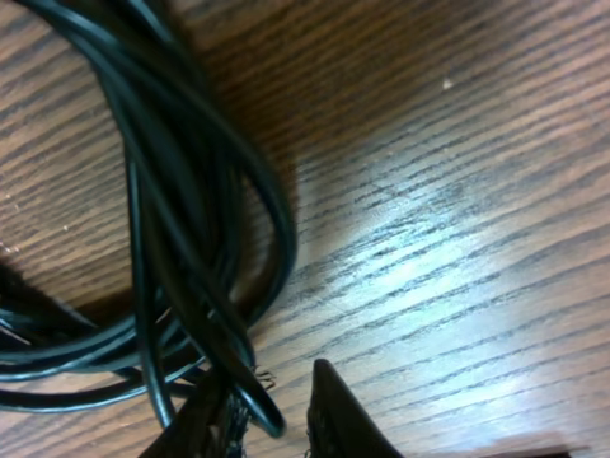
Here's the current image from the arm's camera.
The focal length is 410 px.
1. So is the surface at 27,294 further from the camera than 2.9 inches, would you say?
yep
2. Is the surface at 126,127 or the surface at 329,257 the nearer one?
the surface at 126,127
3. Could you check which is nearer to the camera, the surface at 17,280 or the surface at 310,36?
the surface at 310,36
4. What's the depth of the surface at 160,186 in this frame?
~3.4 inches
5. From the camera, how far is the surface at 451,134?
~3.5 inches
6. How distant is the surface at 310,36 from the surface at 27,294?
~4.2 inches
7. need distance the surface at 160,186 to the surface at 126,127
~0.5 inches
